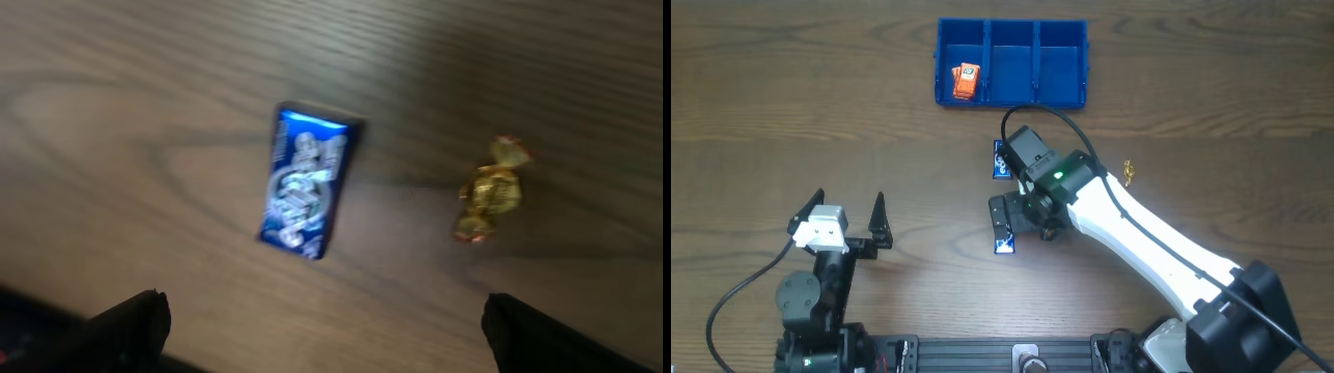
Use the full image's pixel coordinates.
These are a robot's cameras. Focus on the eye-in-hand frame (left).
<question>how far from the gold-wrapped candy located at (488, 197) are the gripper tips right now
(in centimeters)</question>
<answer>9.6 cm</answer>
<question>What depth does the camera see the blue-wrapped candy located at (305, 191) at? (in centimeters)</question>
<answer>17.3 cm</answer>
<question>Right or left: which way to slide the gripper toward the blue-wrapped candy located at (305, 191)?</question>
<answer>Left</answer>
